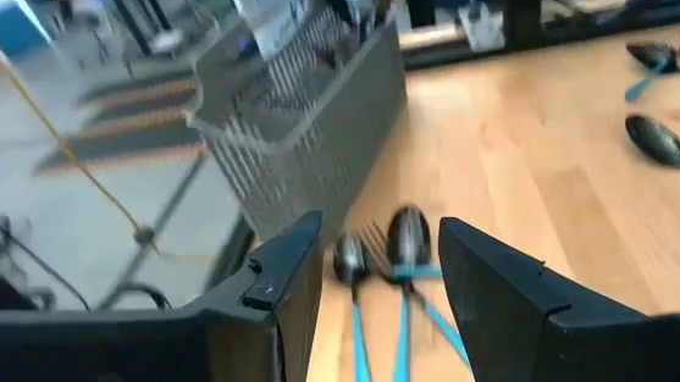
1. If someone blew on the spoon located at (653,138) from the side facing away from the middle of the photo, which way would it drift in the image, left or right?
Left.
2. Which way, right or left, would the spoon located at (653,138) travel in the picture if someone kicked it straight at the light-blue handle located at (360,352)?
Left.
